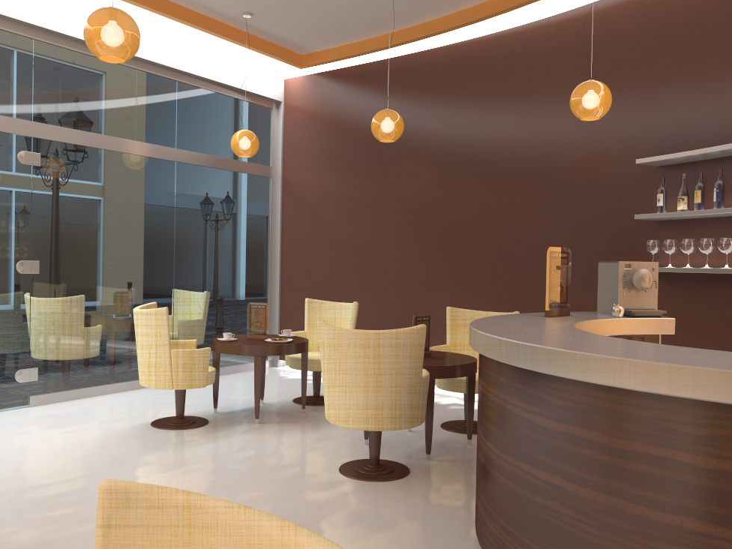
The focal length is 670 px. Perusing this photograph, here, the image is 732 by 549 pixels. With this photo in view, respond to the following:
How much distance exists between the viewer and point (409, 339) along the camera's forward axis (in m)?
4.12

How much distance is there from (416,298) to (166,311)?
10.3 ft

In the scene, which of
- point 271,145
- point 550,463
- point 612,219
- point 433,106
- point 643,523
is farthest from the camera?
point 271,145

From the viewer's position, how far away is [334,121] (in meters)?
8.26

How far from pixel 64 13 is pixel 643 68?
17.2 feet

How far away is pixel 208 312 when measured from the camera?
25.9ft

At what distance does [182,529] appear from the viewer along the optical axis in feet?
3.56

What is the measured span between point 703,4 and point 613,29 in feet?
2.77

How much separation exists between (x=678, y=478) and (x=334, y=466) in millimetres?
2804

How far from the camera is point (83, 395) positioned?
6577 millimetres

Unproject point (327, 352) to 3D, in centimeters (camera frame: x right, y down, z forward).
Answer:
(-25, 50, 426)

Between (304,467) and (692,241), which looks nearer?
(304,467)

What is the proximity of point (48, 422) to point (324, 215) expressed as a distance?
4032 millimetres

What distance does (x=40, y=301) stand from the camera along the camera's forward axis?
6.20 m

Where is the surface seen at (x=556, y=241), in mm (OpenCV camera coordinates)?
(1804, -310, 6331)

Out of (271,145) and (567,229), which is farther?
(271,145)

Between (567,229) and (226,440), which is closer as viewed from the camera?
(226,440)

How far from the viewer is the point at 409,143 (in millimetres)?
7593

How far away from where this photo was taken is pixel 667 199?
529 cm

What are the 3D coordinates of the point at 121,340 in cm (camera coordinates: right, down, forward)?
(-255, 69, 693)

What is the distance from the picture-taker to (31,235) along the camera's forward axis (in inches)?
241

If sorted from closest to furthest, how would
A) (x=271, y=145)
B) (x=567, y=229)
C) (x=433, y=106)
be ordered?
(x=567, y=229), (x=433, y=106), (x=271, y=145)

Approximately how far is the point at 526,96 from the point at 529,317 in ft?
11.4
